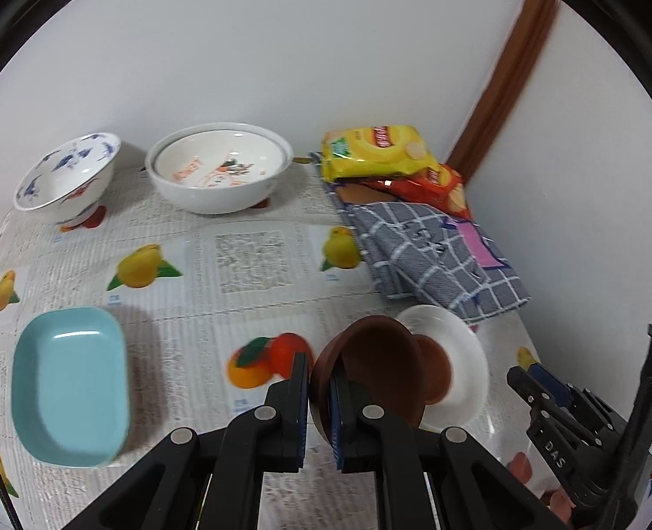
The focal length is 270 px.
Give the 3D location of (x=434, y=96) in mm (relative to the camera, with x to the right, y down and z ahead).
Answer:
(225, -354, 448)

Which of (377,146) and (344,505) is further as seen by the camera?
(377,146)

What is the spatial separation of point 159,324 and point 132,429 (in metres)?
0.106

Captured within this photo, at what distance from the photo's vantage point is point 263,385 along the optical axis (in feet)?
0.706

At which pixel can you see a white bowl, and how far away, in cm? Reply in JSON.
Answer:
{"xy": [220, 172], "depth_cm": 36.7}

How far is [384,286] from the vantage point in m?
0.305

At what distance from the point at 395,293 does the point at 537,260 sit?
1.303ft

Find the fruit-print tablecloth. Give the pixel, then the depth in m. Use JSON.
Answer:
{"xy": [242, 259], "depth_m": 0.292}

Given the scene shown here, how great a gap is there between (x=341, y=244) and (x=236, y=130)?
0.825 ft

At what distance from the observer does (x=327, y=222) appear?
372 mm

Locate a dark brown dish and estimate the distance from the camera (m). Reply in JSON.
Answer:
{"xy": [377, 369], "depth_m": 0.132}

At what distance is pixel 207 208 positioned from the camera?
291 mm

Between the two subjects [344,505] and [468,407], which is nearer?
[344,505]

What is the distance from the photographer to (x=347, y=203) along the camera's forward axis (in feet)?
1.287

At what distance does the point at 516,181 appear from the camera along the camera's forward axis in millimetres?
463

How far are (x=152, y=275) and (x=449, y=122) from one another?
633 millimetres

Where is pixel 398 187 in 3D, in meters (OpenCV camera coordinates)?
(0.121, -0.132, 0.433)

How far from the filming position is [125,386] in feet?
0.472

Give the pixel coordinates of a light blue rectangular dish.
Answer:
(71, 382)

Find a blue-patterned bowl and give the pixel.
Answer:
(66, 172)

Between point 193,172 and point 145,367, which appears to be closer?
point 145,367

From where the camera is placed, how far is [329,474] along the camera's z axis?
17.8 cm
